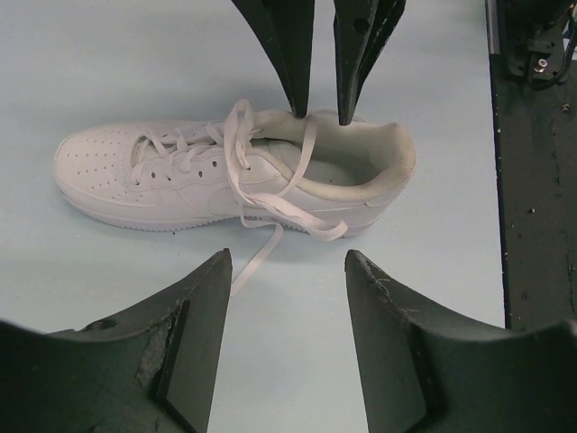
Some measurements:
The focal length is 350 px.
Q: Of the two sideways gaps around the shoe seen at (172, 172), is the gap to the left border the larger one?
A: no
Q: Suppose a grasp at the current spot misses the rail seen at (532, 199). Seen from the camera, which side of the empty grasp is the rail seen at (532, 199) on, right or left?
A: right
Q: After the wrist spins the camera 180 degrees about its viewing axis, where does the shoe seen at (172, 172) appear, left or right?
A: right
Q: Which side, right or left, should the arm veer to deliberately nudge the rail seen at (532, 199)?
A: right
